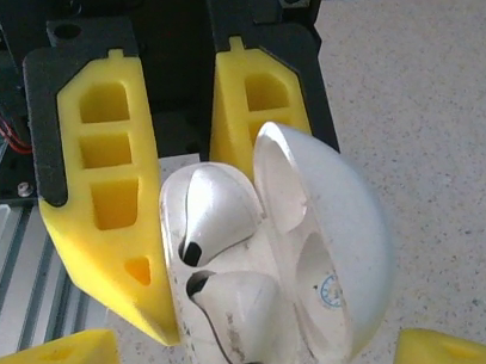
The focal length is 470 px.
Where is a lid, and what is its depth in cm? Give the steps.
Position in the image: (323, 209)
Endpoints: (301, 132), (360, 349)
Apparent size = √((360 − 301)² + (349 − 132)²) = 225 px
True size ≈ 4.0 cm
Distance = focal length × true size ÷ apparent size = 470 × 4.0 ÷ 225 = 8.4 cm
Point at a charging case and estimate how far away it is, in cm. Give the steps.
Position in the image: (320, 240)
Endpoints: (175, 300), (381, 212)
Apparent size = √((381 − 175)² + (300 − 212)²) = 224 px
True size ≈ 4.0 cm
Distance = focal length × true size ÷ apparent size = 470 × 4.0 ÷ 224 = 8.4 cm
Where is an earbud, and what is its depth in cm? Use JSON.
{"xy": [240, 302], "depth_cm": 8.0}
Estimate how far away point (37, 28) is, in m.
0.121
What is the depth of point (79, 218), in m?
0.095
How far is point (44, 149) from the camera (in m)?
0.099
